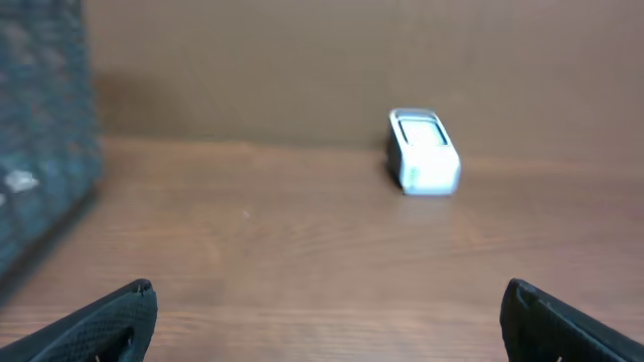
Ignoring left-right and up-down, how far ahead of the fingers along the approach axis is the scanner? about 15.3 inches
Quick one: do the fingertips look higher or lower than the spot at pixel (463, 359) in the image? higher
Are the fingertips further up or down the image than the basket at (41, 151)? down
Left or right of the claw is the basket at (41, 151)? left
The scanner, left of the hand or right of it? right
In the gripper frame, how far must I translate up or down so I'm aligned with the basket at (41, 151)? down 1.2 inches
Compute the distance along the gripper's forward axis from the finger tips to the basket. about 7.8 inches
